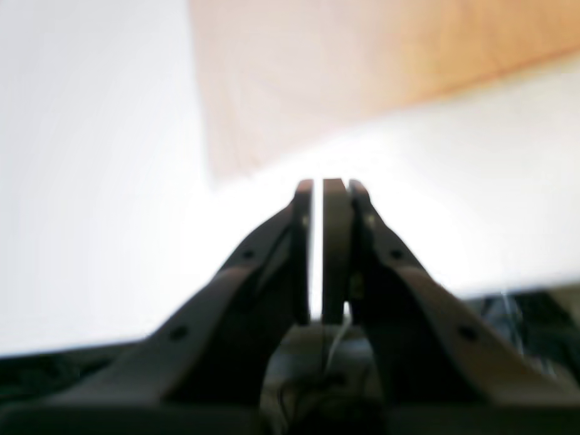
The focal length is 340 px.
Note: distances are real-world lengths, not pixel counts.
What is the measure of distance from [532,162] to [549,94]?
4.3cm

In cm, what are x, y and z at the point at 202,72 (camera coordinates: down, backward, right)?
(-12.0, -29.1, -7.1)

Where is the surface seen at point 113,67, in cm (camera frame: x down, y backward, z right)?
(-13.9, -33.5, -16.1)

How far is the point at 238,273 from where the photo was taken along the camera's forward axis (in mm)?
80

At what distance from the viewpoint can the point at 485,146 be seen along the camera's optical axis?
0.192 meters

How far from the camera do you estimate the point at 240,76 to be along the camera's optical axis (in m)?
0.275

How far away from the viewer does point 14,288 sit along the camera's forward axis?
0.316 m

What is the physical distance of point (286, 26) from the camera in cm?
26.9

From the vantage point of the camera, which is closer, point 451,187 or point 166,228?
point 451,187

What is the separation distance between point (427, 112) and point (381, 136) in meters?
0.032

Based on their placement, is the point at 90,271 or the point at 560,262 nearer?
the point at 560,262

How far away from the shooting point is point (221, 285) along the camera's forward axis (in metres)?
0.076

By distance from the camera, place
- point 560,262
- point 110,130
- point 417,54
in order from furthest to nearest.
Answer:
point 110,130 > point 417,54 > point 560,262

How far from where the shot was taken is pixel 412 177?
0.205 metres

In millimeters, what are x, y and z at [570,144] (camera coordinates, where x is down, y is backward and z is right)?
(-41, -175, 158)

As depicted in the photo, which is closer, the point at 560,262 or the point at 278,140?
the point at 560,262

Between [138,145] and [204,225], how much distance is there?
0.103m

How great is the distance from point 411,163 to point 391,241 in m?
0.136

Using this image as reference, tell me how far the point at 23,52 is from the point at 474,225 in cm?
47.0

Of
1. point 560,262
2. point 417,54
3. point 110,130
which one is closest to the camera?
point 560,262

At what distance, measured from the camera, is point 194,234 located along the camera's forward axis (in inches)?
10.13

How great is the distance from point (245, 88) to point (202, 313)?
23.5 cm

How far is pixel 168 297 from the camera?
0.833ft
